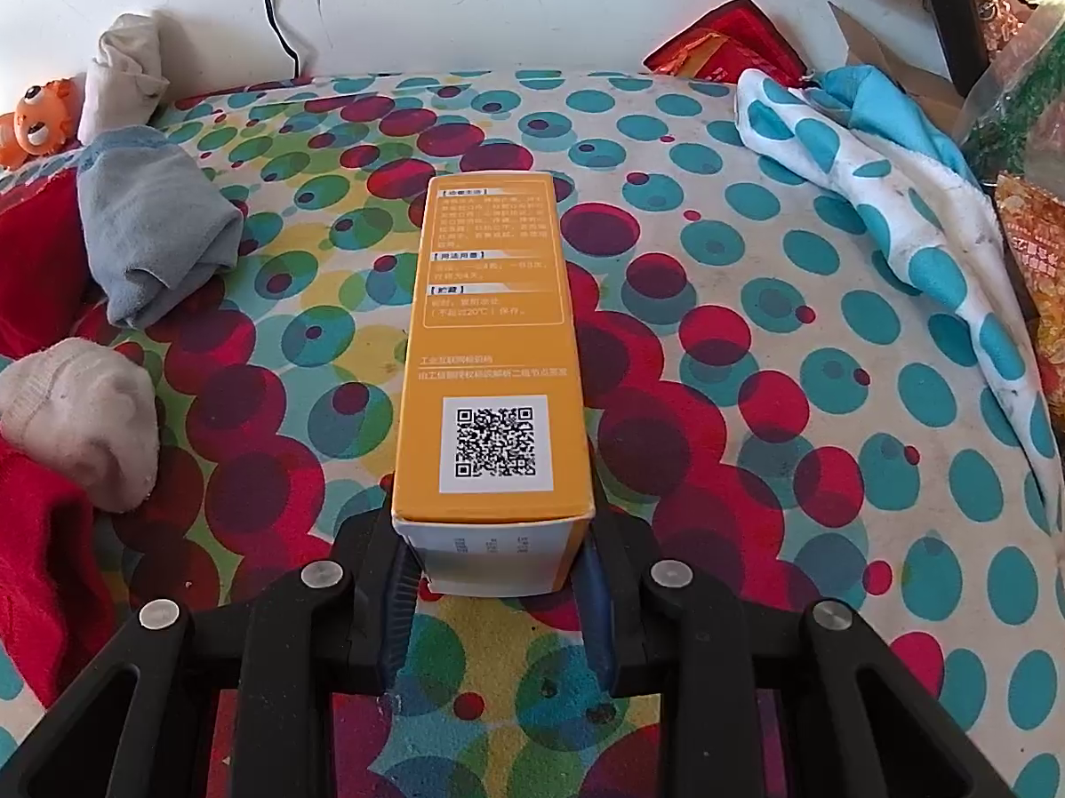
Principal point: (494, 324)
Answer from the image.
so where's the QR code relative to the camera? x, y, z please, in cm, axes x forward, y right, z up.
(8.9, 0.0, -1.8)
